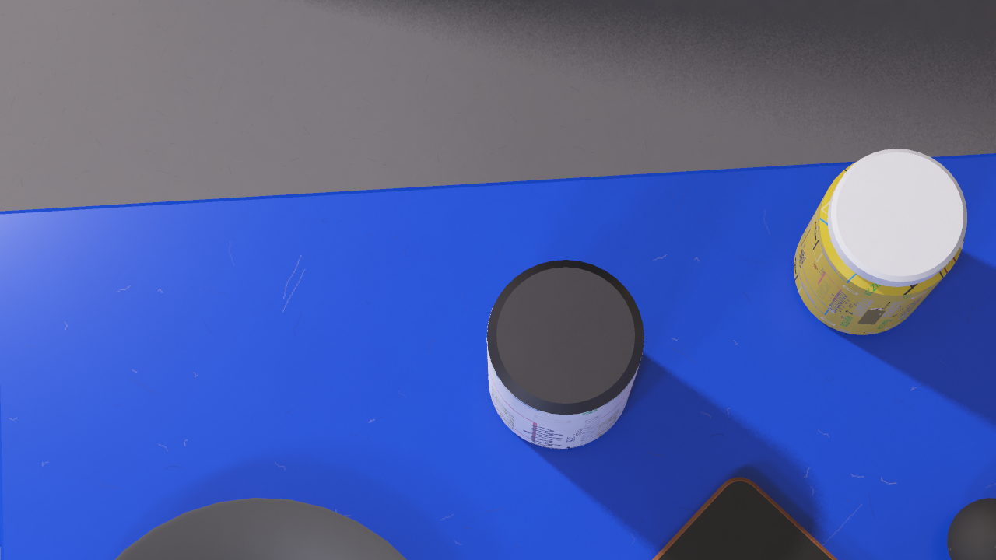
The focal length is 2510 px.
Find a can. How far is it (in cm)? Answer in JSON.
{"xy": [562, 352], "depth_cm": 104.9}
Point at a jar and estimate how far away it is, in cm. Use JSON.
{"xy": [880, 241], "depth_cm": 105.5}
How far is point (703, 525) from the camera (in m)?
1.149
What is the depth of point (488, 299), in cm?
117.8
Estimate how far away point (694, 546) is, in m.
1.147
